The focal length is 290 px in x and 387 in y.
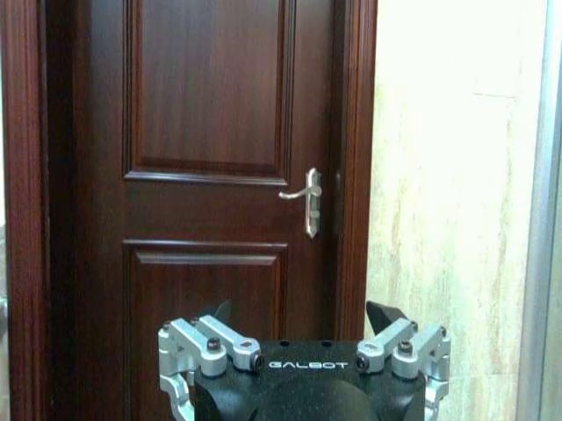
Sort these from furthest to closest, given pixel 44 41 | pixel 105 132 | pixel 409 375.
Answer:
pixel 105 132, pixel 44 41, pixel 409 375

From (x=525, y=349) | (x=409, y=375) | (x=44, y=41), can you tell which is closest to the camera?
(x=409, y=375)

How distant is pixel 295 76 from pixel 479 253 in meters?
0.642

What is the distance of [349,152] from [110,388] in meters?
0.808

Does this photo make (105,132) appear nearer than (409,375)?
No

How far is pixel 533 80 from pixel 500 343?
57.0 centimetres

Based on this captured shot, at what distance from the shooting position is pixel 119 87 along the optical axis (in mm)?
745

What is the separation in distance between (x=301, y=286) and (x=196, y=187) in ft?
1.195

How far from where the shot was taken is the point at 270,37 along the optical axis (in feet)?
2.616

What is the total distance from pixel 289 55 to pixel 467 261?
0.663 m

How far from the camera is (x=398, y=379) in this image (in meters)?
0.128

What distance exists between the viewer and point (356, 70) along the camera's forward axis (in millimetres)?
721

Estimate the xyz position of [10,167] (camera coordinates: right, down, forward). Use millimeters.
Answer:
(-600, -73, 619)

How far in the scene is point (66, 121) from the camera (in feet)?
2.282

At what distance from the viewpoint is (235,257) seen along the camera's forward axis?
80.5 cm

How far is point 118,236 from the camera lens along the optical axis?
0.760 m

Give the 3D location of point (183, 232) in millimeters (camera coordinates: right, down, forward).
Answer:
(-279, 42, 782)

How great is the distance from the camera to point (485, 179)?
80.0 cm

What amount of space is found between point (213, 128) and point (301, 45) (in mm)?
303

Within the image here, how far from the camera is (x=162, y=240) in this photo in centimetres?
77.5

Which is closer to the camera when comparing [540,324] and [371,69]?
[371,69]

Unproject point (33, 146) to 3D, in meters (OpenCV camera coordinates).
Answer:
(-0.558, -0.108, 0.629)

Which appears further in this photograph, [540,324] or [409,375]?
[540,324]
